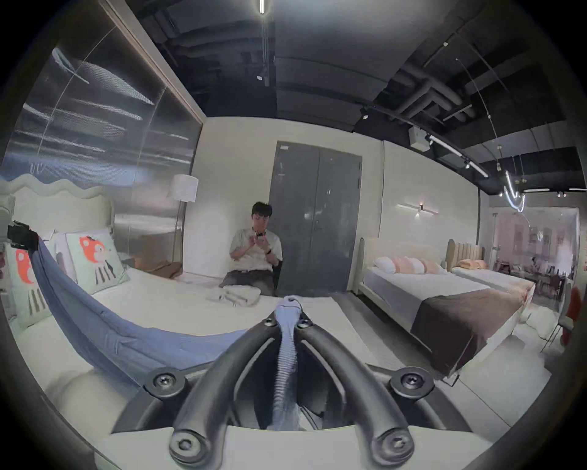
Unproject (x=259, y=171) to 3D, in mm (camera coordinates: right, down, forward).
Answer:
(-530, -998, 2544)

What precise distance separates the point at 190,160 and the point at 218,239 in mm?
1399

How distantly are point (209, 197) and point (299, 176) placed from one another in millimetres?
1454

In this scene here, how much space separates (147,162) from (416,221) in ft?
14.021

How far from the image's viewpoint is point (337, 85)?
1.564 meters

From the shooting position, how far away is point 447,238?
284.2 cm

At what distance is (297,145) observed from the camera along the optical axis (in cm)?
256.0

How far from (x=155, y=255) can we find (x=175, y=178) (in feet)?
3.297

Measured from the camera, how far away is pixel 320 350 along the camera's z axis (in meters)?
0.067

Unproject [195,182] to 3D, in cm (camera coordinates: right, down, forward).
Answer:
(-118.7, -64.7, 182.9)

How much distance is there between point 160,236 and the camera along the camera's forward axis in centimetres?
187.9

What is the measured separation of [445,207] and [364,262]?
8.112ft

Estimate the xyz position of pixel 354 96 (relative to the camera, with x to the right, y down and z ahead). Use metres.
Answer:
(0.800, -1.828, 1.705)

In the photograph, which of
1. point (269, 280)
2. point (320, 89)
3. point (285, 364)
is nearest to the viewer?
point (285, 364)

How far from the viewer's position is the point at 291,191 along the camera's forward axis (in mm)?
2607

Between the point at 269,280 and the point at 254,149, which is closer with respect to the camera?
the point at 269,280

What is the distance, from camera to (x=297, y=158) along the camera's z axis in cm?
257.7

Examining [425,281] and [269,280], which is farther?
[425,281]

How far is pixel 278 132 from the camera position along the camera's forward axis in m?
2.520

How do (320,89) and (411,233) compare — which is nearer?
(320,89)

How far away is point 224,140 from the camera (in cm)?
246.5

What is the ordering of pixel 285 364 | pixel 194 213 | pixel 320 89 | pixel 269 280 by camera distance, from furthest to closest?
1. pixel 194 213
2. pixel 320 89
3. pixel 269 280
4. pixel 285 364

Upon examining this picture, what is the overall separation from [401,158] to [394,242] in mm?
1610
